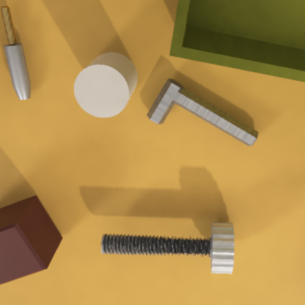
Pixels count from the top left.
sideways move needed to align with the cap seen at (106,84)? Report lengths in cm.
left by 3.9 centimeters
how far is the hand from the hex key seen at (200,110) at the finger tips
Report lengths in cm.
13.4 centimeters
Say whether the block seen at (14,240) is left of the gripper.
yep
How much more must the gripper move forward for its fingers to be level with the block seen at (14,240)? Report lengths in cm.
11.1 centimeters
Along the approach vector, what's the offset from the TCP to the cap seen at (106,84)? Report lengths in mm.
113 millimeters
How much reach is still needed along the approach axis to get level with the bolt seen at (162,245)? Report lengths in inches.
4.9 inches
